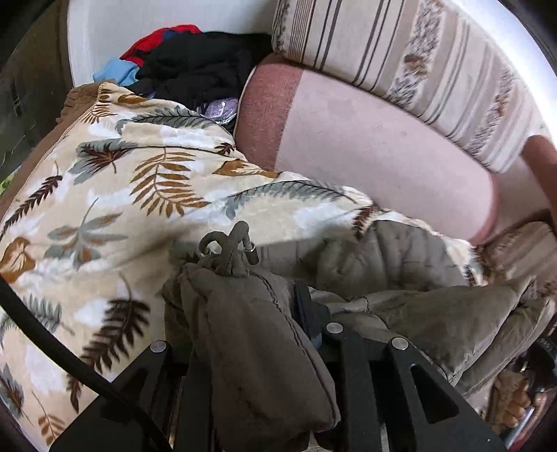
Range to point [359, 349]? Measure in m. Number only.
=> 0.062
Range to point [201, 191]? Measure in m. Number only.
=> 0.335
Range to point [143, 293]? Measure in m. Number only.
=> 0.232
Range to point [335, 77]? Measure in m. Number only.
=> 0.329
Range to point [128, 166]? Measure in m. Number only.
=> 0.307
